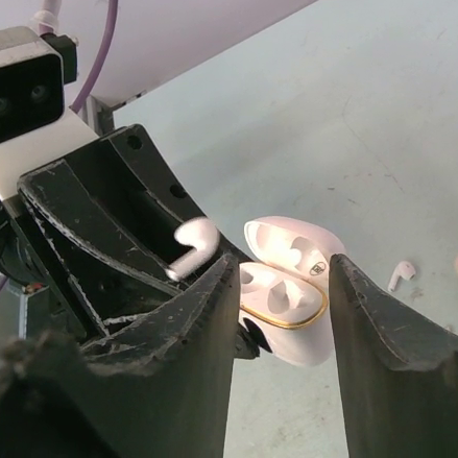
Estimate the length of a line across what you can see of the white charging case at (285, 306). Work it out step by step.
Real size ≈ 5.3 cm
Opposite edges: (280, 358), (296, 220)
Size in pixels = √((296 − 280)² + (358 − 220)²) = 139 px
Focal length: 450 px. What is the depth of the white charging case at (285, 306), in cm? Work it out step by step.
Distance = focal length × real size ÷ size in pixels = 450 × 5.3 ÷ 139 = 17.2 cm
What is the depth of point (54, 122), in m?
0.22
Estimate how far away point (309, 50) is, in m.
0.66
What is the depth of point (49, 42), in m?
0.21
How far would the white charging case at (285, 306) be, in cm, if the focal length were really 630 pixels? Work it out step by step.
Distance = focal length × real size ÷ size in pixels = 630 × 5.3 ÷ 139 = 24.0 cm
